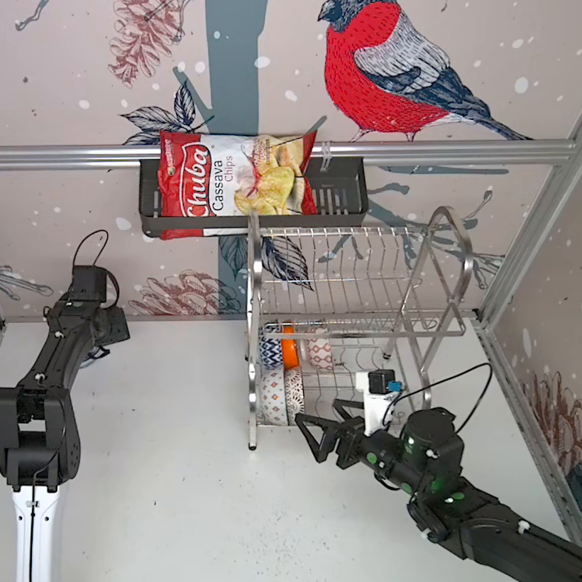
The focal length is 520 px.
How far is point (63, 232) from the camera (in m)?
1.120
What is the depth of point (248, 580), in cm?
85.1
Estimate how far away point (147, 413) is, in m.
1.072
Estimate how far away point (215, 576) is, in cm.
85.7
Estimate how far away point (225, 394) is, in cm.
111.9
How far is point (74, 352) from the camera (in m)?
0.760
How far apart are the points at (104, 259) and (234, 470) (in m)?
0.484
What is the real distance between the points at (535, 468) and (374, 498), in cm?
33.3
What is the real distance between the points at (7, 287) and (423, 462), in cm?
100.1
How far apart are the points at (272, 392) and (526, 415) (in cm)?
60.8
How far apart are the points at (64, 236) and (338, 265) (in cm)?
61.2
